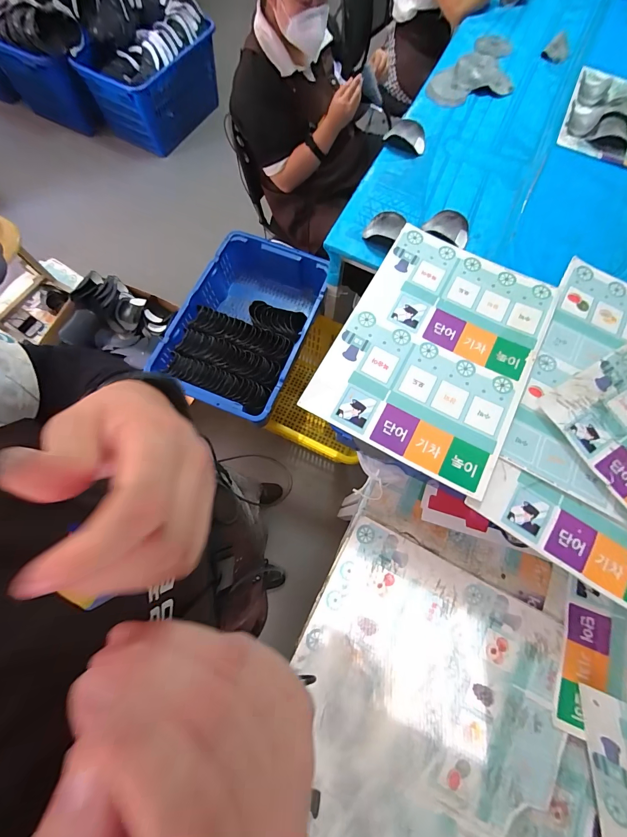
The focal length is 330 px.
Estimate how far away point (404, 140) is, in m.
1.105
